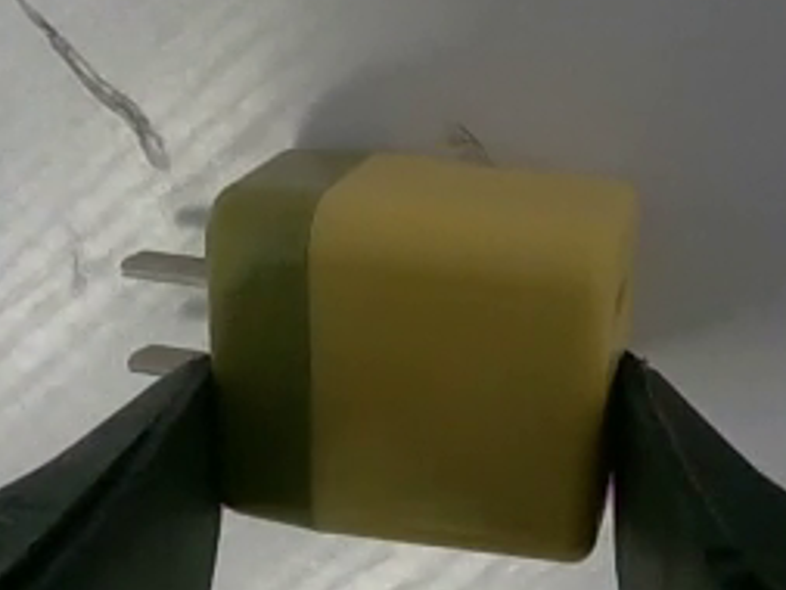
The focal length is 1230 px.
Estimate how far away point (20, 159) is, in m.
0.154
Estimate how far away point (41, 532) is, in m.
0.092
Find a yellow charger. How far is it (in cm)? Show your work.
Location: (417, 318)
Endpoints: (212, 326), (613, 372)
Apparent size = √((613 − 212)² + (372 − 326)²) = 404 px
Physical size ≈ 4.4 cm
Depth = focal length × physical size / apparent size = 1230 × 4.4 / 404 = 13.4 cm
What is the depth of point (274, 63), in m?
0.148
